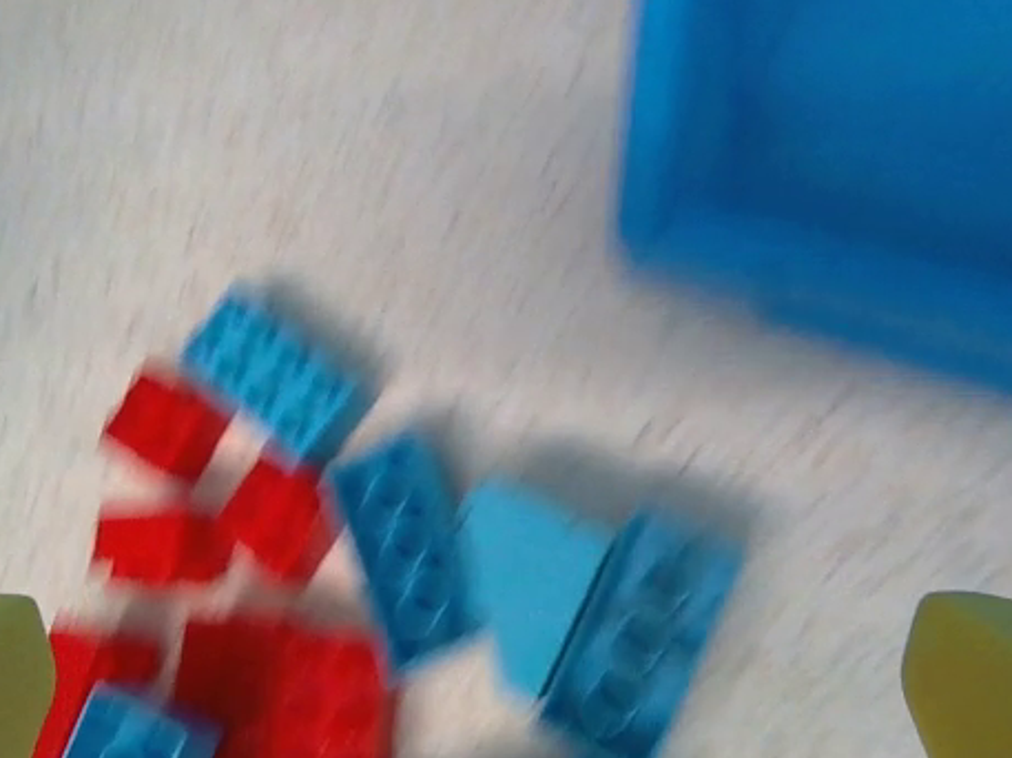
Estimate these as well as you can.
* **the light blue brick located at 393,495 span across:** 3.0 cm
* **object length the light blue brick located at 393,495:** 6.0 cm
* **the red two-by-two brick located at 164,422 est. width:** 3.5 cm
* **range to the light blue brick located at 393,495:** 26.1 cm
